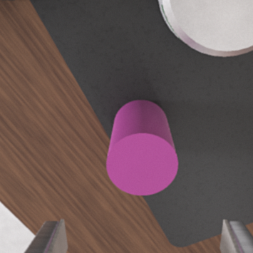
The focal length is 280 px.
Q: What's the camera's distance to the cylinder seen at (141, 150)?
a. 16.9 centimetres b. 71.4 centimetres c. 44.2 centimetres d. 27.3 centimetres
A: a
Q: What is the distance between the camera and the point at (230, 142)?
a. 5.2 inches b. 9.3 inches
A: b
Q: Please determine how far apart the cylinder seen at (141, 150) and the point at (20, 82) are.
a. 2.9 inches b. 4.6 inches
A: b
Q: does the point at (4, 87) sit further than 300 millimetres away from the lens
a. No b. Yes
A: a
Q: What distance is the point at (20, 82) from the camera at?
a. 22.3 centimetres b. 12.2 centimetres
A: a
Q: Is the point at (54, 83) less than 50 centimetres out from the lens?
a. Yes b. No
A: a
